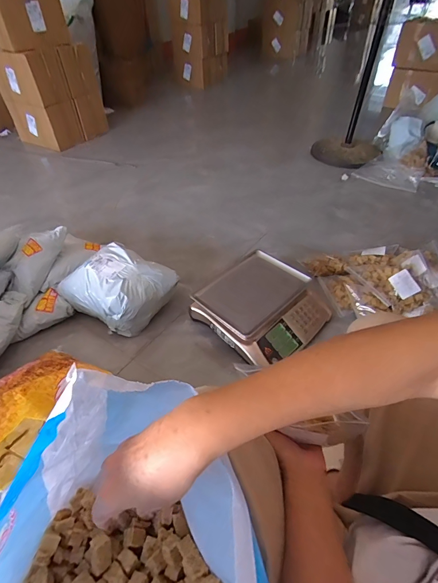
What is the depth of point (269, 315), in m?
1.017
